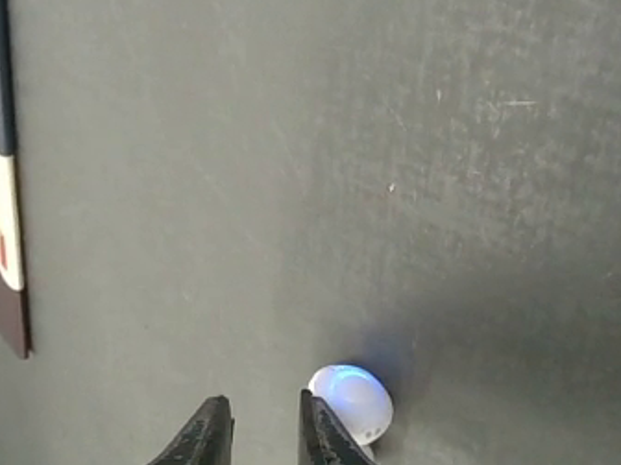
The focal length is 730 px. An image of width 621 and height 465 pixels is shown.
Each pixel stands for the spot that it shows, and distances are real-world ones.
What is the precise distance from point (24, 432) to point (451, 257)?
0.787 feet

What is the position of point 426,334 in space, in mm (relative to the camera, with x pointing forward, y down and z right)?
(143, 20, 23)

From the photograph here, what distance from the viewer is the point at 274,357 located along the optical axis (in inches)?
6.91

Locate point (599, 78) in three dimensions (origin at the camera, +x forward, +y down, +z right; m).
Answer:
(0.110, -0.022, 0.042)

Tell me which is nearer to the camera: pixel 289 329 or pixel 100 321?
pixel 289 329

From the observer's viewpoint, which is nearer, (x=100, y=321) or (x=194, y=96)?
(x=194, y=96)

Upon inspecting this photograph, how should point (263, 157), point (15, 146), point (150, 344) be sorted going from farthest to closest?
point (15, 146)
point (150, 344)
point (263, 157)

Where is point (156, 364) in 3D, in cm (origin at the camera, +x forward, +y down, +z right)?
(21.4, 4.0, -4.6)

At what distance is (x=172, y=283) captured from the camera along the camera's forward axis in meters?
0.20

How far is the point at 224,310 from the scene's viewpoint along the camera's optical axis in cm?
18.4

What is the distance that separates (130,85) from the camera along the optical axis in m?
0.19

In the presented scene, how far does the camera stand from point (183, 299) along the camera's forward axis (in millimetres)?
195

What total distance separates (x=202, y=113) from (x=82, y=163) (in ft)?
0.19

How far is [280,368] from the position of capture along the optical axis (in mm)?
176

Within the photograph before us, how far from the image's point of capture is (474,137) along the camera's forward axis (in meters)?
0.13

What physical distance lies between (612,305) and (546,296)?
0.037 feet

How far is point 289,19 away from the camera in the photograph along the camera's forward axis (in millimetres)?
147

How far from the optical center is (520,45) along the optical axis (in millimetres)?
117

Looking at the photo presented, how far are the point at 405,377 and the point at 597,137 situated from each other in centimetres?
6.2

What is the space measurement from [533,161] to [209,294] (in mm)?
95

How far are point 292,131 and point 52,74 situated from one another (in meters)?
0.09

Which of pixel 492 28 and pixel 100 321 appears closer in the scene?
pixel 492 28

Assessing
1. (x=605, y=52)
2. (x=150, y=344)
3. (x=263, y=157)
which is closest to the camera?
(x=605, y=52)
